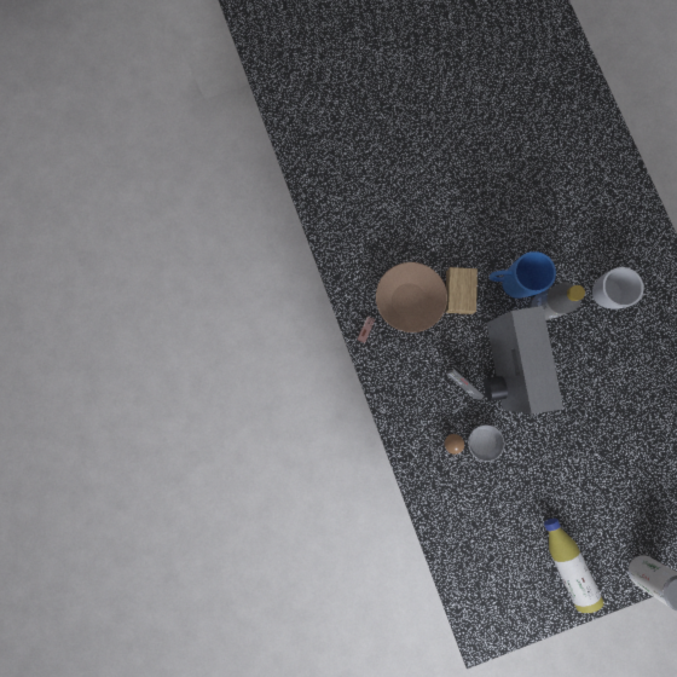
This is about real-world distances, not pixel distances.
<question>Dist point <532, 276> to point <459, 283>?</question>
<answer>17 centimeters.</answer>
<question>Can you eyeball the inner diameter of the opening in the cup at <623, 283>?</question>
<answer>8 centimeters.</answer>
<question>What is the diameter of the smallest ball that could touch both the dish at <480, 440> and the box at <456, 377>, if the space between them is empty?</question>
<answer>6 centimeters.</answer>
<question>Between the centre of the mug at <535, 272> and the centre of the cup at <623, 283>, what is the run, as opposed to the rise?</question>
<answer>20 centimeters.</answer>
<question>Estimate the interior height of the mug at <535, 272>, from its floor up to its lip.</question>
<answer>10 centimeters.</answer>
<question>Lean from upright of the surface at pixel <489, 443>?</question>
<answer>88 deg.</answer>
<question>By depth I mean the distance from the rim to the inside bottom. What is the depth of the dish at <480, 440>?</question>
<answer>3 centimeters.</answer>
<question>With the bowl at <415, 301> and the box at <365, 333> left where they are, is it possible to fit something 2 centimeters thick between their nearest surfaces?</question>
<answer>Yes.</answer>
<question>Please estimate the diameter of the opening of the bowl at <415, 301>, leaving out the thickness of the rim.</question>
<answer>15 centimeters.</answer>
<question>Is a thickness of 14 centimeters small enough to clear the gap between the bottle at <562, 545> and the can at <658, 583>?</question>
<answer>No.</answer>
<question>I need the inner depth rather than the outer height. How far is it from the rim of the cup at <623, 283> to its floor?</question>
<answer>6 centimeters.</answer>
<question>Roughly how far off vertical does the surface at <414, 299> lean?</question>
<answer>90 deg.</answer>
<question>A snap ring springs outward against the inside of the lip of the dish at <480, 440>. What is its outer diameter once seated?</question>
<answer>7 centimeters.</answer>
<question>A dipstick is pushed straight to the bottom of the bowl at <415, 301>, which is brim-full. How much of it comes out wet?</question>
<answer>4 centimeters.</answer>
